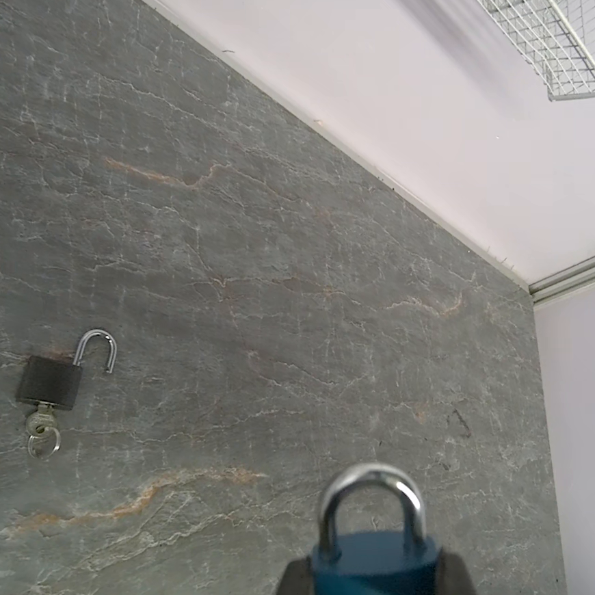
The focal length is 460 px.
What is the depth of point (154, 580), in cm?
32.2
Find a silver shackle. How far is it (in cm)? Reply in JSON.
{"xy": [362, 475], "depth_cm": 8.7}
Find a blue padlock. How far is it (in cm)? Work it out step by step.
Location: (376, 569)
Opposite edges: (312, 569), (435, 569)
Span in pixels = 435 − 312 = 123 px
Physical span ≈ 2.3 cm
Depth = focal length × physical span ÷ span in pixels = 460 × 2.3 ÷ 123 = 8.6 cm
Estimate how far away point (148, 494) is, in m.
0.34
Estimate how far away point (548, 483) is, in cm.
70.8
